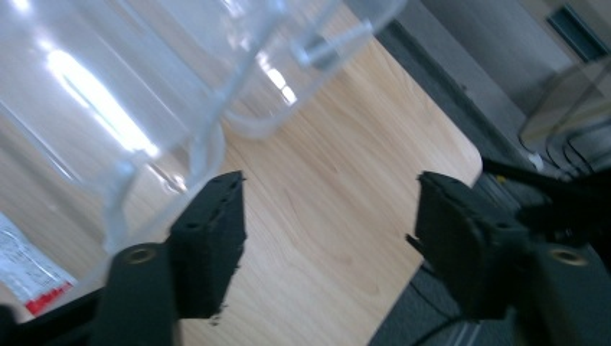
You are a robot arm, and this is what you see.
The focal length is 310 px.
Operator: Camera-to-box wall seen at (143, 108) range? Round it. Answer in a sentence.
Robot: The camera depth at the box wall seen at (143, 108) is 29 cm.
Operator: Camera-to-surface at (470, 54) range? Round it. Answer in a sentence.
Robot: The camera depth at the surface at (470, 54) is 139 cm.
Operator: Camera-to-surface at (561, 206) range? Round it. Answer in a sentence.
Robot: The camera depth at the surface at (561, 206) is 106 cm.
